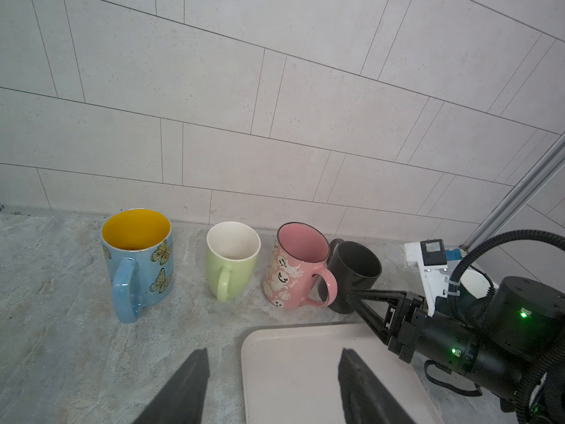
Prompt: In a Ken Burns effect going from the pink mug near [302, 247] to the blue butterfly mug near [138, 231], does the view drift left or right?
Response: Left.

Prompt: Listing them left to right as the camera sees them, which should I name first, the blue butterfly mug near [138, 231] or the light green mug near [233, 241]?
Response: The blue butterfly mug.

